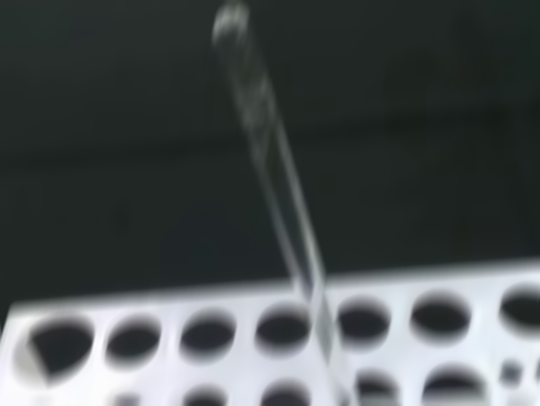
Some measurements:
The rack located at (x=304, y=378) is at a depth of 0.298 m.
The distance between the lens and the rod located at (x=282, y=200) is 0.210 m.
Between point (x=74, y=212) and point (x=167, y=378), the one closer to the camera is point (x=167, y=378).
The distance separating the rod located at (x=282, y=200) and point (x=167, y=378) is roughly 0.122 m.
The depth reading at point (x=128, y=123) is 0.569 m.
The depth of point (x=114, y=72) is 0.618 m.
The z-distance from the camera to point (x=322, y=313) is 0.244 m.
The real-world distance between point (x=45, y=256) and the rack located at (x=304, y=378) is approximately 0.236 m.
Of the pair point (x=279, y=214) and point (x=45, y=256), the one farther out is point (x=45, y=256).
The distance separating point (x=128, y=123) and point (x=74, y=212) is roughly 0.086 m.
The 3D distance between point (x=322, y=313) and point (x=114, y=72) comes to 0.416 m.
